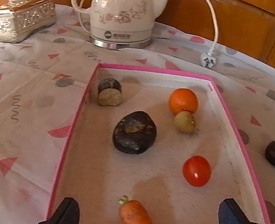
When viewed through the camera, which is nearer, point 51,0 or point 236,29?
point 236,29

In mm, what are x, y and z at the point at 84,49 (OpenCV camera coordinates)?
(-114, -138, 445)

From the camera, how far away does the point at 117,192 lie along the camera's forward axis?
191 millimetres

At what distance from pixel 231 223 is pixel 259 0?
1.733 ft

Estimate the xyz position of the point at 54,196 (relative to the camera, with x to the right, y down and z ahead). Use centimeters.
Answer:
(-6.8, 6.6, 15.5)

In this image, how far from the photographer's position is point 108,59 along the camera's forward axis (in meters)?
0.41

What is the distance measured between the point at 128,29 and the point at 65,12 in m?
0.33

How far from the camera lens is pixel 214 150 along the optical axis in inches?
9.77

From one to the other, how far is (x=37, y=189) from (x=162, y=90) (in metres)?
0.23

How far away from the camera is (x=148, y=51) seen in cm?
42.8

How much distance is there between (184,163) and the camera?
0.745 feet

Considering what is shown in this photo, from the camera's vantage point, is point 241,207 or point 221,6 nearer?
point 241,207

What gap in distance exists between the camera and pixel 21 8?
447mm

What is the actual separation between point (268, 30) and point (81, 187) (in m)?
0.54

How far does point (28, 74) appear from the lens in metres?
0.35

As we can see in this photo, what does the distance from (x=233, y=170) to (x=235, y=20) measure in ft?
1.35

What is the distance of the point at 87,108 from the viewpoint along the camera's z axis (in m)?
0.28

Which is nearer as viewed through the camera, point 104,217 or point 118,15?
point 104,217

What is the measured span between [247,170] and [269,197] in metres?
0.05

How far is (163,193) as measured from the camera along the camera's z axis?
19.6 centimetres

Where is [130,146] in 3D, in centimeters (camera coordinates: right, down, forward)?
(-0.8, 3.4, 21.5)

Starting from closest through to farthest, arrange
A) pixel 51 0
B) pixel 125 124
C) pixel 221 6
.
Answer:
1. pixel 125 124
2. pixel 221 6
3. pixel 51 0

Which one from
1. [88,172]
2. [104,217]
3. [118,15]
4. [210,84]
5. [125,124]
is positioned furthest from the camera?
[118,15]
